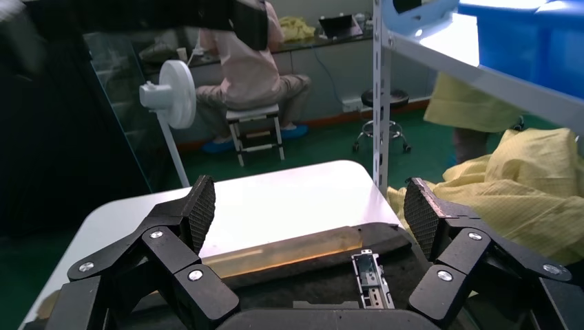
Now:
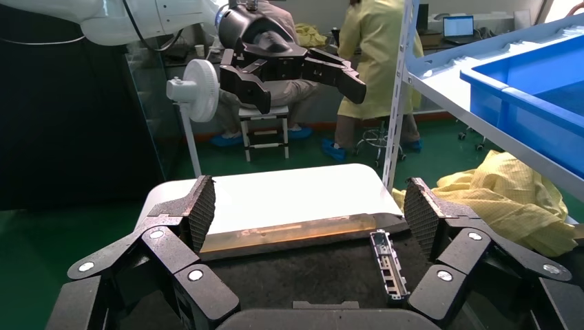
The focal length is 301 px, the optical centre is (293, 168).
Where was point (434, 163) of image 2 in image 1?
[441, 154]
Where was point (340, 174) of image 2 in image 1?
[321, 176]
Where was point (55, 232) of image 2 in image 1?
[39, 259]
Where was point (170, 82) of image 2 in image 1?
[142, 87]
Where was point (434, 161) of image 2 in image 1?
[441, 150]
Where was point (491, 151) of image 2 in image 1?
[508, 131]
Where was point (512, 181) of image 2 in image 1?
[543, 167]
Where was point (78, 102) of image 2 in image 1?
[46, 118]
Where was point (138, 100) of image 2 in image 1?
[112, 112]
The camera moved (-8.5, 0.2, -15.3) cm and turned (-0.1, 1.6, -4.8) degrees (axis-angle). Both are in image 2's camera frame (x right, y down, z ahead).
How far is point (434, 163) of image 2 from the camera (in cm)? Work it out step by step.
Same point in image 1: (441, 154)
Lens distortion: small
Corrected for the turn = (441, 154) rotated by (0.1, -1.6, 4.8) degrees = (431, 166)
Parallax in x = 431 − 434 = -3 px, too small to triangulate
Depth ≈ 226.9 cm
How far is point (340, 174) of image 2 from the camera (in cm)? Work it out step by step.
Same point in image 1: (321, 176)
Lens distortion: small
Corrected for the turn = (321, 176) rotated by (0.1, -1.6, 4.8) degrees = (312, 177)
Parallax in x = 312 − 340 = -28 px
Pixels from centre = 312 − 293 = 19 px
Depth = (focal length × move right − pixels from centre × move ahead) / parallax = (301 × (-8.5) − 19 × (-15.3)) / (-28) = (-2558.5 − (-290.7)) / (-28) = -2267.8 / (-28) = 81.0 cm
